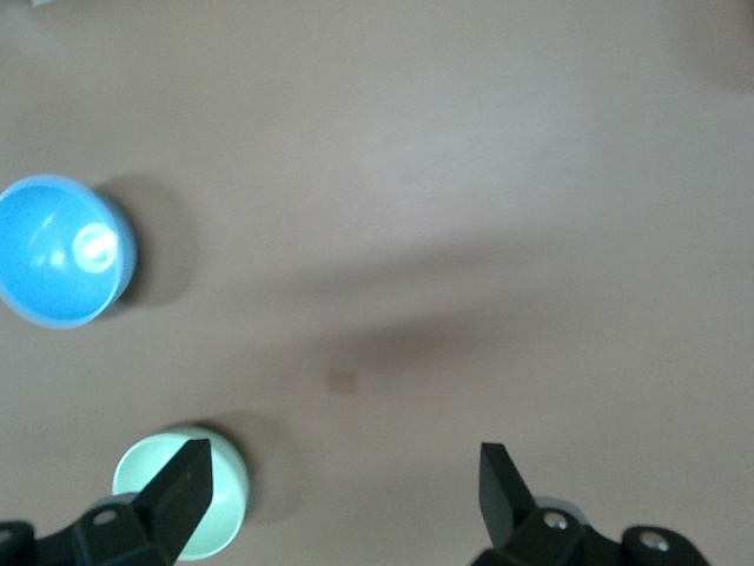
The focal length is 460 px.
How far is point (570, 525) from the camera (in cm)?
10.1
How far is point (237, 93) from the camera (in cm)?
42.0
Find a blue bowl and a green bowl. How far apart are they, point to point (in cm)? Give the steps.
Blue bowl: pixel (59, 250), depth ≈ 43.9 cm
Green bowl: pixel (224, 505), depth ≈ 47.0 cm
Gap in the image plane ≈ 30.2 cm
Depth gap = 47.0 − 43.9 = 3.1 cm
Straight-line distance = √(gap in the image plane² + depth gap²) = √(30.2² + 3.1²) = 30.4 cm
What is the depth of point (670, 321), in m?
0.416
